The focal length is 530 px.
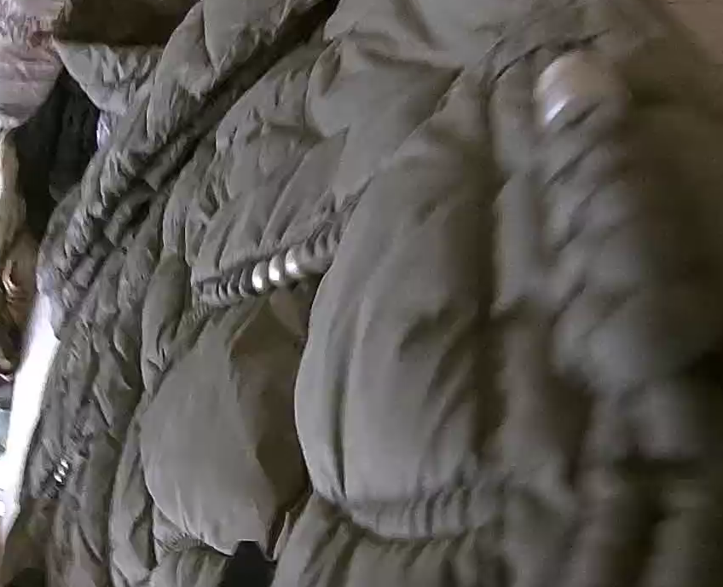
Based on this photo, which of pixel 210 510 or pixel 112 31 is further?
pixel 112 31

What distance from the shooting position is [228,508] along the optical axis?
0.136 m

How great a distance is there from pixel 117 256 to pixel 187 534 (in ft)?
0.915

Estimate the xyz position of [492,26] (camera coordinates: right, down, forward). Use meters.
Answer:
(0.039, -0.087, 0.149)

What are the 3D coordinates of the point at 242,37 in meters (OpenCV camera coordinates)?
(-0.068, -0.154, 0.279)

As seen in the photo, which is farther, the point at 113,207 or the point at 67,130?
the point at 67,130

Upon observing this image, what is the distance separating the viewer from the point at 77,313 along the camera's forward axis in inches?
15.95

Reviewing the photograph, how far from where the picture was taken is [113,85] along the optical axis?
539 mm

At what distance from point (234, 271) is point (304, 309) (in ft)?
0.179

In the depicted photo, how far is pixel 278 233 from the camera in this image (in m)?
0.186

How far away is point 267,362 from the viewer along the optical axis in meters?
0.155

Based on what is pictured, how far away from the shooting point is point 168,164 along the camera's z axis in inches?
13.28

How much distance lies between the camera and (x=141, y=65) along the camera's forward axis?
0.511 meters

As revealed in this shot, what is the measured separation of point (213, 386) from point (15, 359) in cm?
97.4

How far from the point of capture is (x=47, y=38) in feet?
2.149

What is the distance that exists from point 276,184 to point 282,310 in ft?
0.187

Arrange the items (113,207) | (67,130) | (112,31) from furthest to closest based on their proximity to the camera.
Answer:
(67,130), (112,31), (113,207)

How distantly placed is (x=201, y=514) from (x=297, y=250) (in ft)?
0.295

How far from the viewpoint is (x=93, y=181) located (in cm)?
37.1

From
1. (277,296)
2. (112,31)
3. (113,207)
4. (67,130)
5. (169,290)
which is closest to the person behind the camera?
(277,296)

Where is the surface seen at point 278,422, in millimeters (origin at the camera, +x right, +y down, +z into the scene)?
(-23, 34, 139)

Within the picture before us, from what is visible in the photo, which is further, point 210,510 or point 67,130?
point 67,130

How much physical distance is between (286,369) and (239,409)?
0.063 feet
